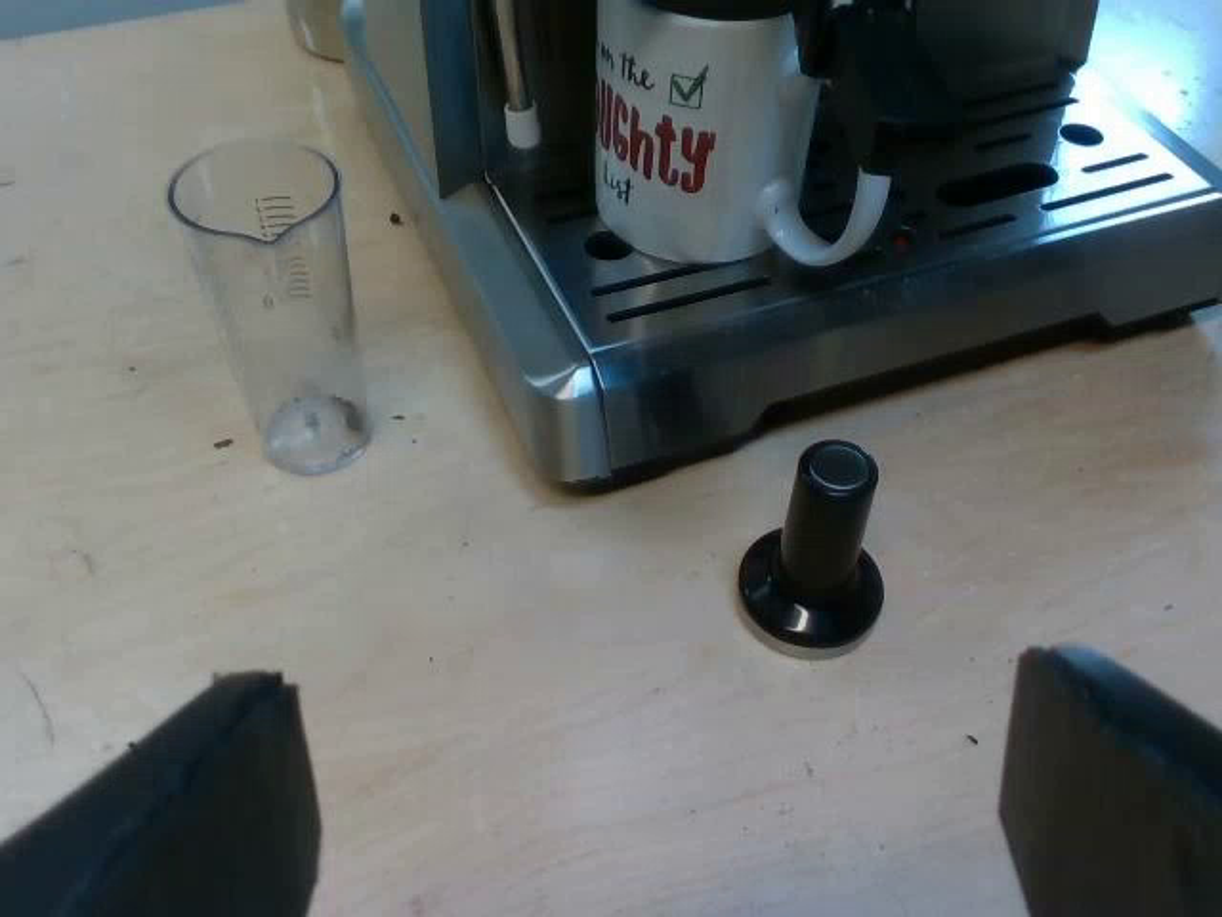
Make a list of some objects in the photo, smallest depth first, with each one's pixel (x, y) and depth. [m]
- black coffee tamper: [810, 589]; 0.381 m
- white mug: [705, 127]; 0.387 m
- clear plastic measuring cup: [262, 220]; 0.392 m
- silver espresso machine: [1049, 207]; 0.464 m

